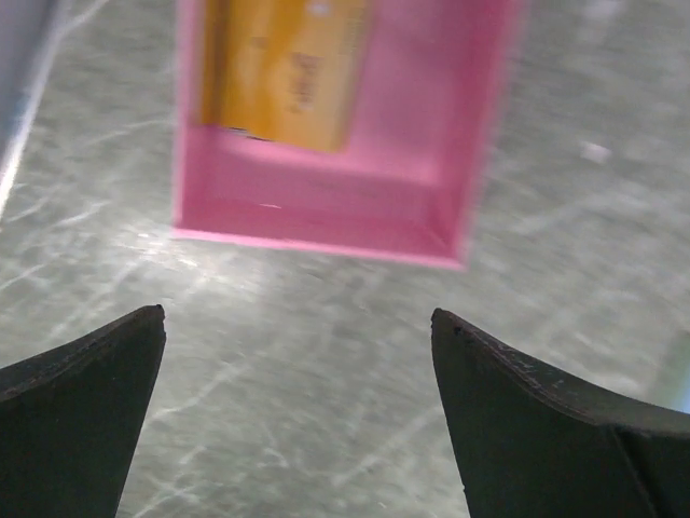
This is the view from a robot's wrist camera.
Prompt: Tell me if the spot at pixel x=396, y=194 is beyond 20 centimetres from the camera. Reply YES or NO.
Response: YES

Prompt: Can you tell how far the spot at pixel x=605, y=395 is from the camera? I need it in centimetres.
Response: ~8.4 centimetres

Prompt: For this image, determine the depth of the spot at pixel x=38, y=230. I need it in centimetres.
Response: ~29.7 centimetres

Prompt: Range to the spot at pixel x=149, y=44? I need it in centimetres.
Response: ~26.8 centimetres

Prompt: What depth would a depth sensor at the camera report for the spot at pixel x=199, y=64? I need it in centimetres.
Response: ~26.6 centimetres

Prompt: What distance separates the spot at pixel x=396, y=194 from the spot at pixel x=149, y=44? I need it in centimetres.
Response: ~17.6 centimetres

